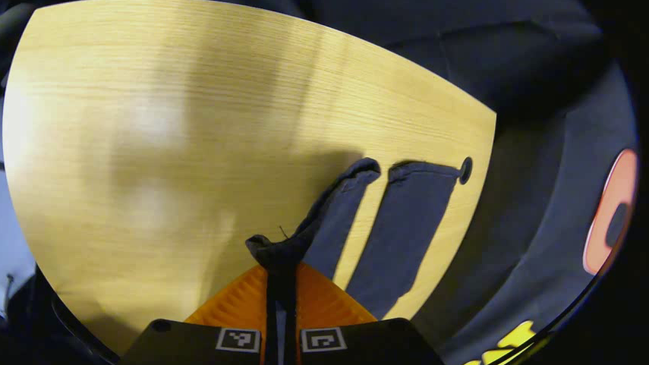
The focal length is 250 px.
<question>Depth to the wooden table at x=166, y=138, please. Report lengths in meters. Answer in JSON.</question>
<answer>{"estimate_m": 0.151}</answer>
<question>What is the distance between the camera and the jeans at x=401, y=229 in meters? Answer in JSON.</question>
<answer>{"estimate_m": 0.332}</answer>
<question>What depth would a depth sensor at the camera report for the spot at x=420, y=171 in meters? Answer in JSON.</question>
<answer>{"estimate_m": 0.304}</answer>
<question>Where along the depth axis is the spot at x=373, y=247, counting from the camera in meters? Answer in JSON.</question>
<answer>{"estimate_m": 0.313}</answer>
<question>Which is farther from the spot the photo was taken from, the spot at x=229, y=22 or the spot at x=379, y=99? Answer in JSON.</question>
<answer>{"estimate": "spot at x=379, y=99"}</answer>
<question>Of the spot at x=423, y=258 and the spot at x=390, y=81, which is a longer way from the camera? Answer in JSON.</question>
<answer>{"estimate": "spot at x=423, y=258"}</answer>
